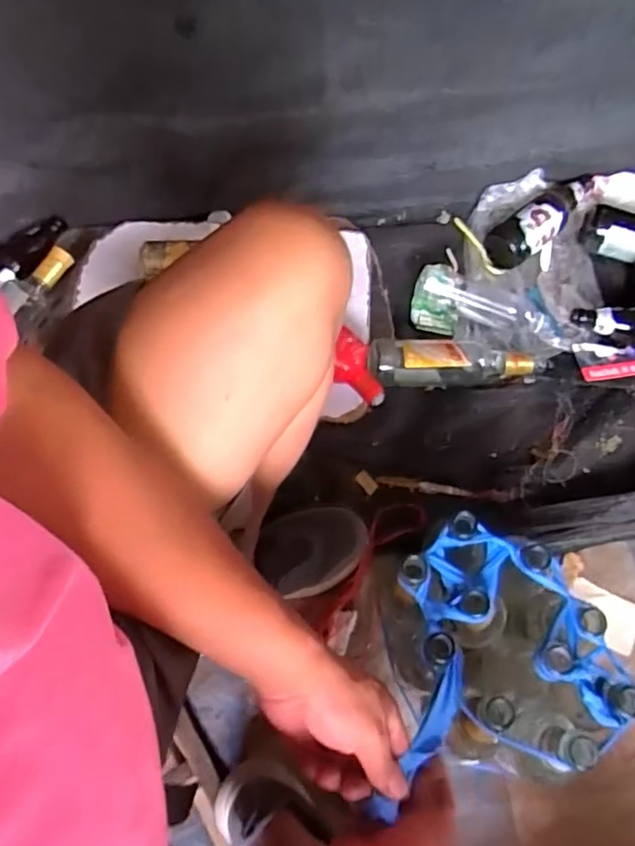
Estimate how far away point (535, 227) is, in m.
0.969
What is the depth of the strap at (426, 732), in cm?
48.8
